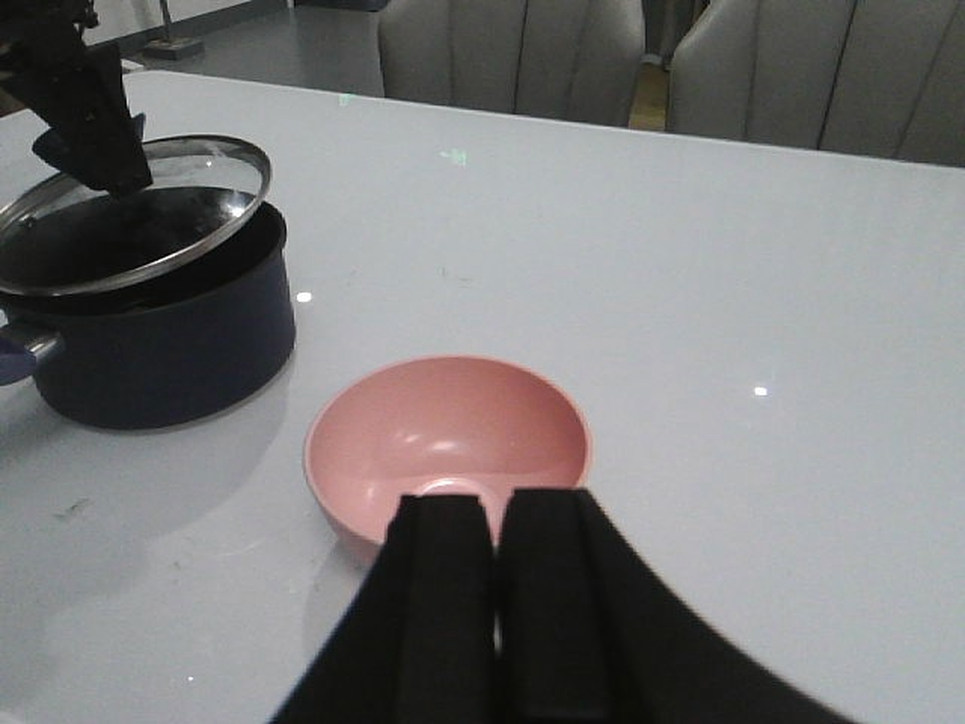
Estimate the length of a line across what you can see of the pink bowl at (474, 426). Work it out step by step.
Real size ≈ 13.3 cm
Opposite edges: (306, 474), (585, 428)
Apparent size = √((585 − 306)² + (474 − 428)²) = 283 px
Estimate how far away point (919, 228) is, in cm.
65.2
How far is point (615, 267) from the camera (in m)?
0.605
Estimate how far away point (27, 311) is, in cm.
38.9
